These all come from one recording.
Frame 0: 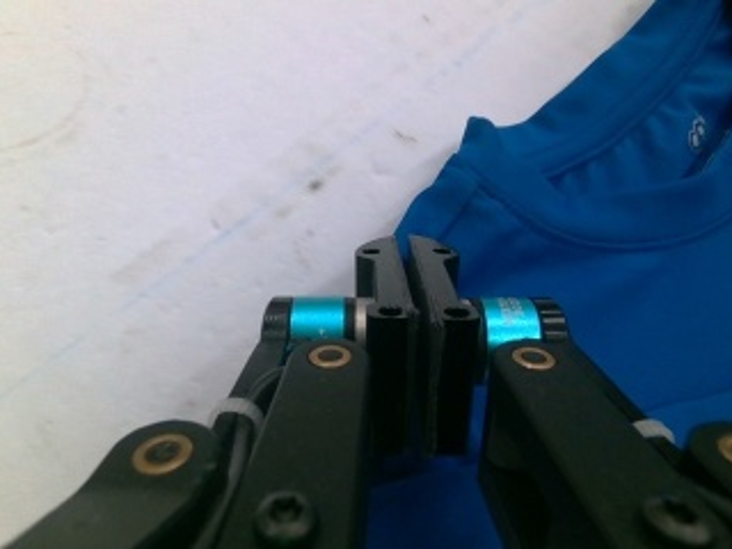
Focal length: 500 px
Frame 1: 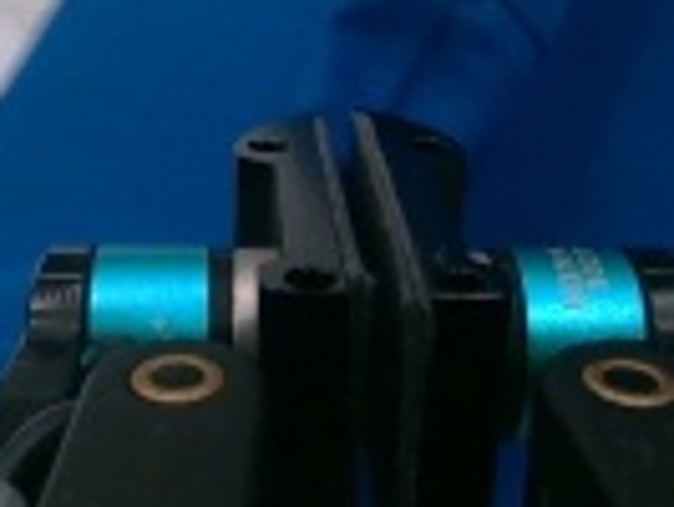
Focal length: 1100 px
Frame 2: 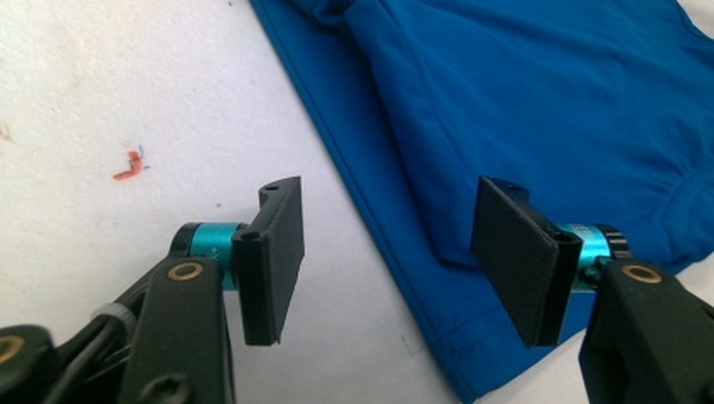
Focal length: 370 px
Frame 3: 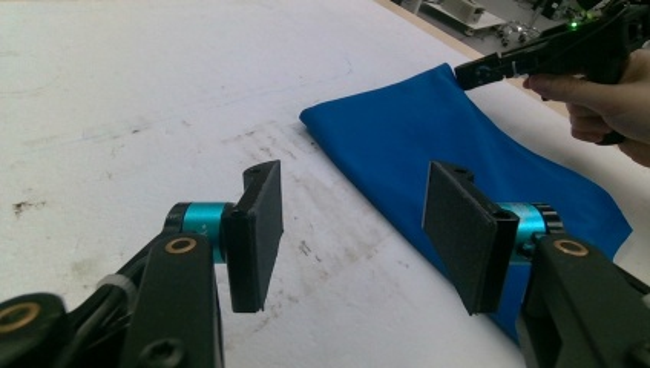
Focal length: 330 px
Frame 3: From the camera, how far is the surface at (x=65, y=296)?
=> 144 mm
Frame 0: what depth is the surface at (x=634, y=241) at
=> 124 mm
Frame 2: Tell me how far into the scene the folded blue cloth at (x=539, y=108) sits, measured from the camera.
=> 169 mm
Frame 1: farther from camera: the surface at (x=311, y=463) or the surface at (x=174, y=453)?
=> the surface at (x=311, y=463)
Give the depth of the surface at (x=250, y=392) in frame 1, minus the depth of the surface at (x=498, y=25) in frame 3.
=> -2575 mm
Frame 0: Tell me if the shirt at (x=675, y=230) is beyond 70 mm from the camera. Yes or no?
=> yes
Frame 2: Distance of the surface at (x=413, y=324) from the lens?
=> 116 mm
